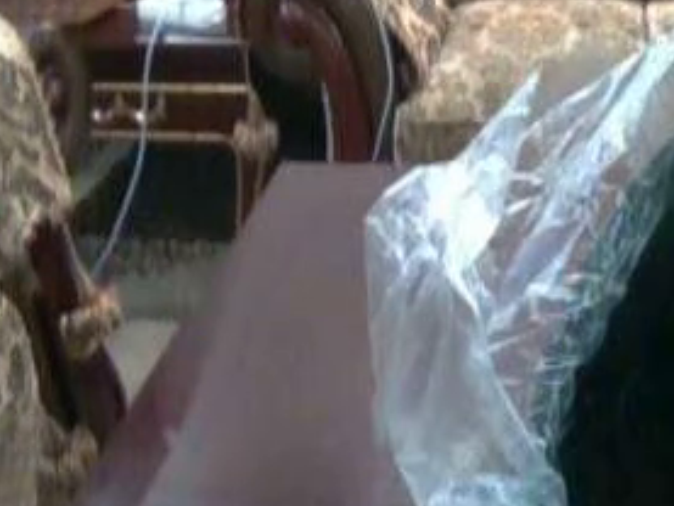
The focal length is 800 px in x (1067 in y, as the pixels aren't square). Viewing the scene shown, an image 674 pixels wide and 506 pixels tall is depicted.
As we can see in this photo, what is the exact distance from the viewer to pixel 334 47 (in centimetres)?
170.2

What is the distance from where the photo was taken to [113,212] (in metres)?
2.097

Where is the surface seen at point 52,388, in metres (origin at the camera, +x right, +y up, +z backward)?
(-0.493, -0.180, -1.477)

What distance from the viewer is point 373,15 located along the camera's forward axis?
168.3 cm

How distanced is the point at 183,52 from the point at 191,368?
1.112m

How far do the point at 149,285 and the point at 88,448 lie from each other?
0.728m

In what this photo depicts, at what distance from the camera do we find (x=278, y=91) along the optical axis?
1.846m

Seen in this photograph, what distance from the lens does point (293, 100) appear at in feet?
6.049

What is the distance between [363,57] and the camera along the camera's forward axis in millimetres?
1698

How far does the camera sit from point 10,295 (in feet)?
4.443

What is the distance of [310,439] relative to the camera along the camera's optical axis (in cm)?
82.4

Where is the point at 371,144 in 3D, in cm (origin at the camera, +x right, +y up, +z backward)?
(8.2, 17.9, -175.1)

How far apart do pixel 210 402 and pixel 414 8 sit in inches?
46.44

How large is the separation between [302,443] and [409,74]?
3.337 ft

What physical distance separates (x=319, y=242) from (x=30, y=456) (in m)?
0.579

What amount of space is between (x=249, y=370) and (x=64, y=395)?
69.2 centimetres

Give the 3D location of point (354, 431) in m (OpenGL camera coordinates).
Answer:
(0.020, -0.139, -0.823)

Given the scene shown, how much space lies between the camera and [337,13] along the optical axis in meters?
1.693
